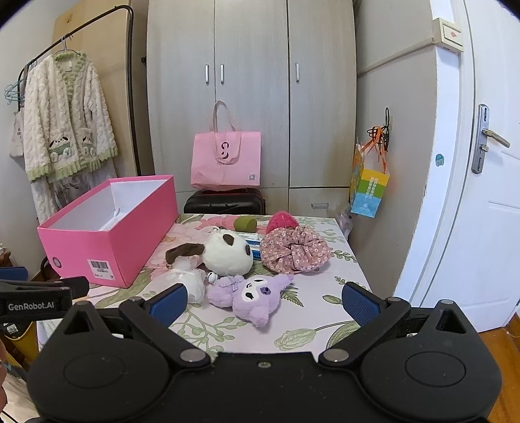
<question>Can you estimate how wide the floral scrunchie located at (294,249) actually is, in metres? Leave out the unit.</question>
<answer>0.072</answer>
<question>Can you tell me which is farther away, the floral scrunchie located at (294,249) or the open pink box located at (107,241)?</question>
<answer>floral scrunchie</answer>
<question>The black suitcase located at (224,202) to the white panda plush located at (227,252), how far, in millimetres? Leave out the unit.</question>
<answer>709</answer>
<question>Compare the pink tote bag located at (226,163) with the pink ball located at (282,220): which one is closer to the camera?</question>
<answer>pink ball</answer>
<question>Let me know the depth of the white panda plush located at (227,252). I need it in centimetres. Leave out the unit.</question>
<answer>35.2</answer>
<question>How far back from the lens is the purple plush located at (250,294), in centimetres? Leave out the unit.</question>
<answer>30.0</answer>
